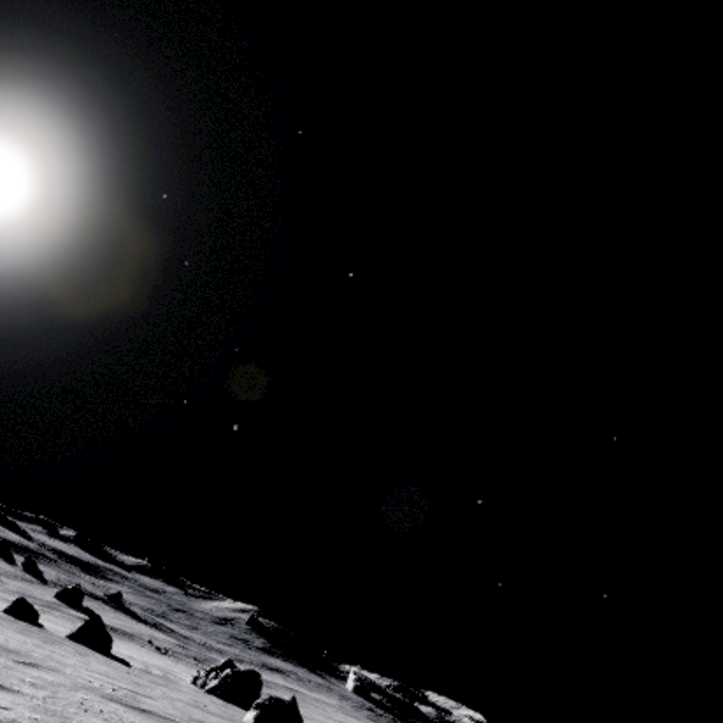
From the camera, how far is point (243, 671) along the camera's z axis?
15.8 meters

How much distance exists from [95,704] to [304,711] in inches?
1034

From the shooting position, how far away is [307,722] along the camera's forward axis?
2152 cm

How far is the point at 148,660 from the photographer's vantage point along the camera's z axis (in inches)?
758

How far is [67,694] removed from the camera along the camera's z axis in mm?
4699

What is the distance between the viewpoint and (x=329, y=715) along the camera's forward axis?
30.6 m

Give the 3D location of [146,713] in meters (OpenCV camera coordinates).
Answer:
(-2.36, 3.90, 5.48)

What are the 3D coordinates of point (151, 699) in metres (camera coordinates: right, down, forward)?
(-2.98, 4.84, 7.12)

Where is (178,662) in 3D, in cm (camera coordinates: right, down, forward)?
(-878, 1454, 2428)

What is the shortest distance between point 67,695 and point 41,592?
34.5m

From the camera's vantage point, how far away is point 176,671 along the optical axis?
19474 millimetres

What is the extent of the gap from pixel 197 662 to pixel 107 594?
30194mm

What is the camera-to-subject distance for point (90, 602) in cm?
3907

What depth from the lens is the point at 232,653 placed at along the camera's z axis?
62534 millimetres

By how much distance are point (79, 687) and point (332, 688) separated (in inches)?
3076

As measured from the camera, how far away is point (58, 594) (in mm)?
31575
